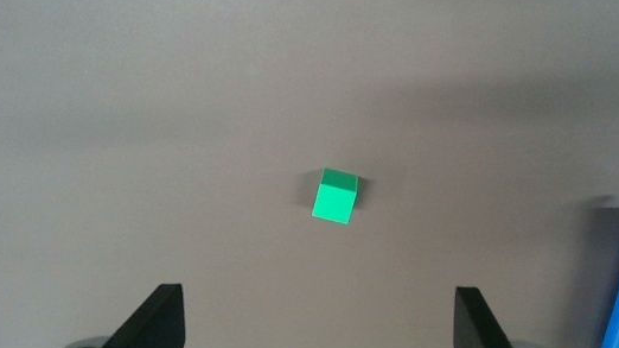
end effector to the green cube axial (m)	0.255
